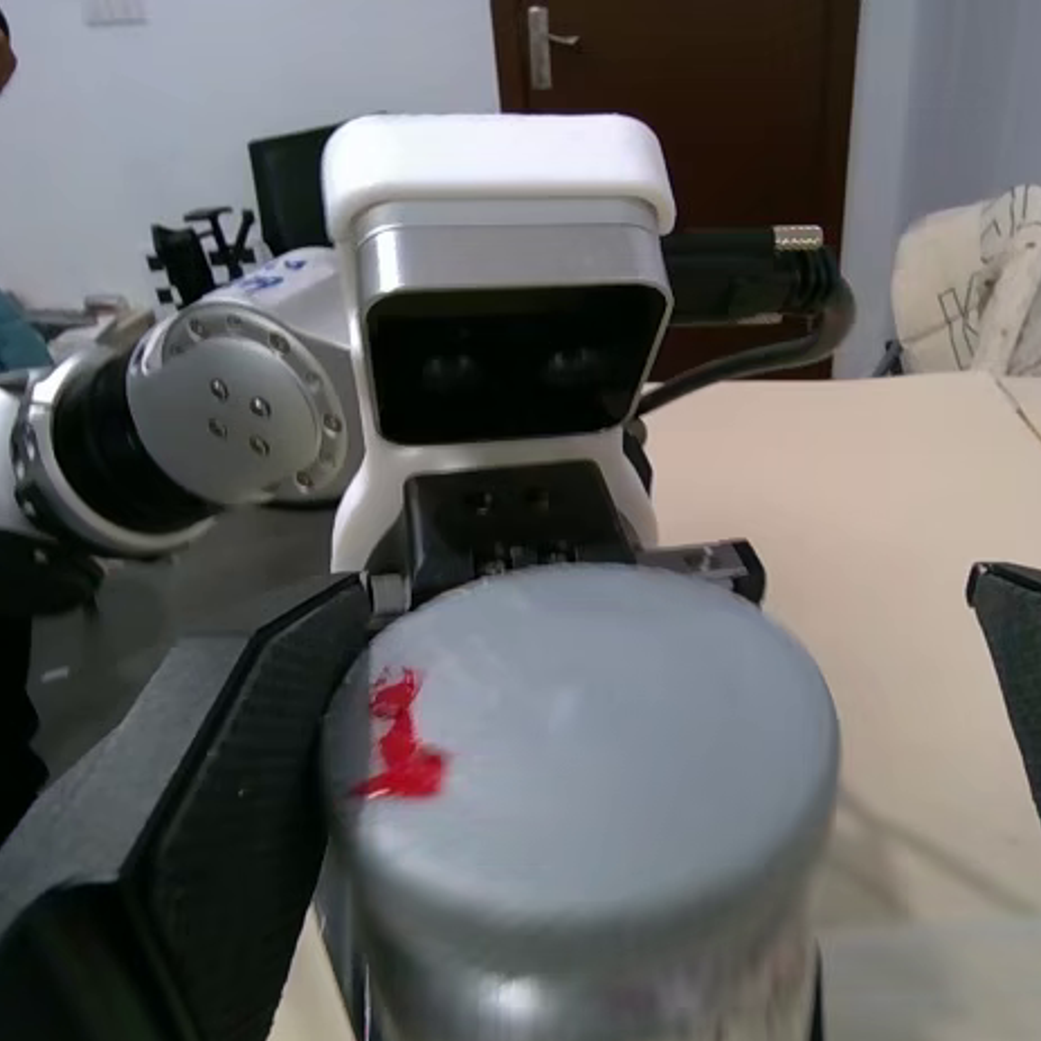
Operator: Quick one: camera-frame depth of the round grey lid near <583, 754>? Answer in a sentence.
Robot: Seen from the camera, the round grey lid near <583, 754> lies at a depth of 73 millimeters.
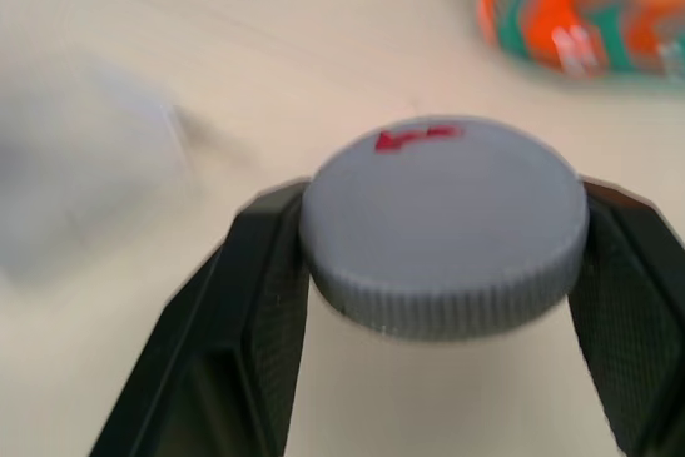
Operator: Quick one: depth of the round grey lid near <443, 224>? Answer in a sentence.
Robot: Seen from the camera, the round grey lid near <443, 224> lies at a depth of 76 millimeters.
